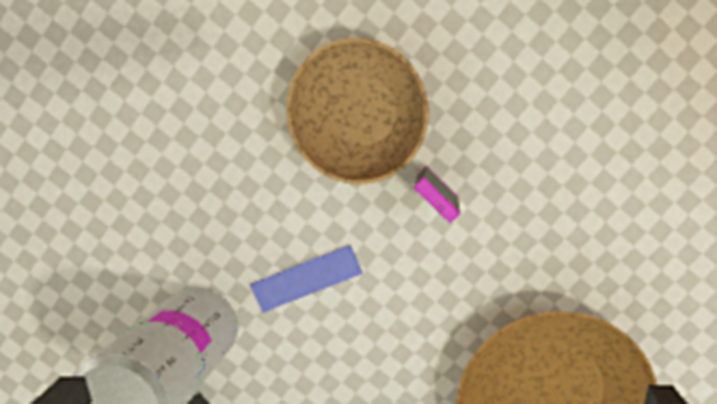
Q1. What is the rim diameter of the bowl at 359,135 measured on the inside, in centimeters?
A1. 7.9

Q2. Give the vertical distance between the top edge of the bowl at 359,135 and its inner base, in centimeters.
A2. 3.0

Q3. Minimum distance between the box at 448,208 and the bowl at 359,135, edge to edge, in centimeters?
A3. 1.0

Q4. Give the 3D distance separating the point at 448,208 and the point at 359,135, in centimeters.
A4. 9.4

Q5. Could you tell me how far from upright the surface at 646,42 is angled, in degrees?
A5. 90

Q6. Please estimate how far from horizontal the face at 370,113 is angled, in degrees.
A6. 0

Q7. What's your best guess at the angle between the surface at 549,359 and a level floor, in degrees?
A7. 0

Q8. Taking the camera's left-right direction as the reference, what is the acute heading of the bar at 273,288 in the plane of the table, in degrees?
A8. 23

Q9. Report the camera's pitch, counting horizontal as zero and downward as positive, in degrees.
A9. 79

